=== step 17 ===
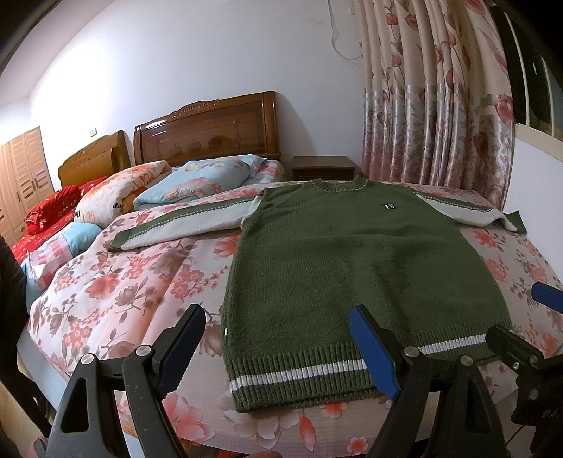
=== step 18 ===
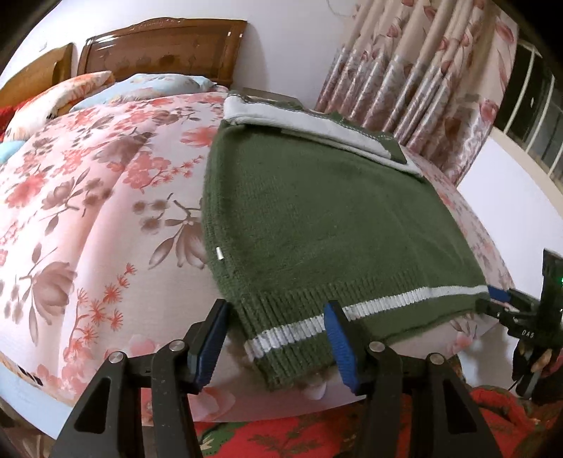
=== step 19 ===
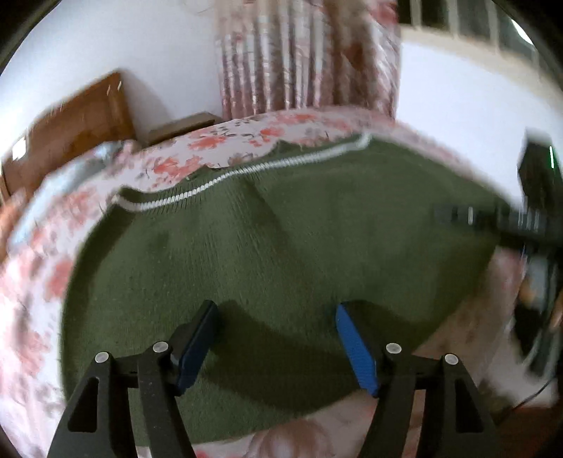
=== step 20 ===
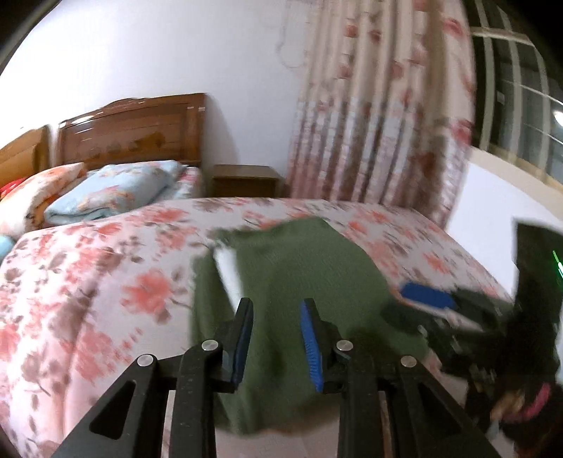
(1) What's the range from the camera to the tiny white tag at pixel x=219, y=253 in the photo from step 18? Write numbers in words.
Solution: Fourteen centimetres.
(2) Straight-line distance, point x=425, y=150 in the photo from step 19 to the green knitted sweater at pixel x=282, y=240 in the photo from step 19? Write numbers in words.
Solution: Thirty-nine centimetres.
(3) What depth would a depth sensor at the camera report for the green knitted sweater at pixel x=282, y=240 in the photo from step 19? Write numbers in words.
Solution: Fifteen centimetres.
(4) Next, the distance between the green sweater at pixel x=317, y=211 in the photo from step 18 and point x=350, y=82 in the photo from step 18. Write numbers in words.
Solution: One hundred thirty-four centimetres.
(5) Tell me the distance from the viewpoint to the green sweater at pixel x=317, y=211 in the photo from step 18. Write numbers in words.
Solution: Twenty centimetres.
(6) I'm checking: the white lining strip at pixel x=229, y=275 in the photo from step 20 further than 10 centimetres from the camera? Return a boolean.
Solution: True
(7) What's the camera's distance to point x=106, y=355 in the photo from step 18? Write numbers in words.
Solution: Eight centimetres.
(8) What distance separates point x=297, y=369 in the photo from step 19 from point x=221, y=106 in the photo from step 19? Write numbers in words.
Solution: One hundred eighty-six centimetres.
